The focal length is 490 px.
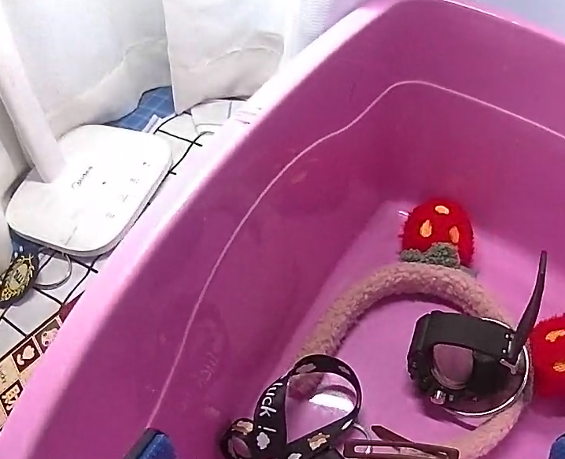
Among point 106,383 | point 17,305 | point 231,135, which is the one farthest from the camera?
point 17,305

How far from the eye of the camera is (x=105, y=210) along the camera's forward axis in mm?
390

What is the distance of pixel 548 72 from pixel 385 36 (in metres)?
0.103

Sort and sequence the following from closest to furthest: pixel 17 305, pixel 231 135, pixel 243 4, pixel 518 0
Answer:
pixel 231 135 < pixel 518 0 < pixel 17 305 < pixel 243 4

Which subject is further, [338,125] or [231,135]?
[338,125]

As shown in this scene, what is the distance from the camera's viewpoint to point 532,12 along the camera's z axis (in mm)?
276

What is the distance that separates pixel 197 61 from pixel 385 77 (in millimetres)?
207

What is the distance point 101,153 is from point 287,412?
0.956 feet

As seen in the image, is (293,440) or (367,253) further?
(367,253)

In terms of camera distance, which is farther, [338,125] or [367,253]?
[367,253]

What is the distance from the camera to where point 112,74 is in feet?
1.476

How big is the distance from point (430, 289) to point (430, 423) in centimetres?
9.4

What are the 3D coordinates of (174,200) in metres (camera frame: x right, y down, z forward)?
(-0.039, -0.011, 0.170)

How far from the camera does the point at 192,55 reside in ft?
1.374

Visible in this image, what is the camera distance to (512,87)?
276 mm

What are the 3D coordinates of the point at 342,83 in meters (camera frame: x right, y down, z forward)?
(0.029, -0.078, 0.246)

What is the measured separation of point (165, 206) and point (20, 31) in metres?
0.279

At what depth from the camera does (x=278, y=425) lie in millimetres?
252

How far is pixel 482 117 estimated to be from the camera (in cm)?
30.2

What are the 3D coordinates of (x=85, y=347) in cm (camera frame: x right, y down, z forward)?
(-6.3, 3.4, 14.0)

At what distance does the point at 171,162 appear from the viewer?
0.431 meters

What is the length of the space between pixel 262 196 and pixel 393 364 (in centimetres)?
16.4

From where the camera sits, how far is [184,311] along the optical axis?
18.8 centimetres
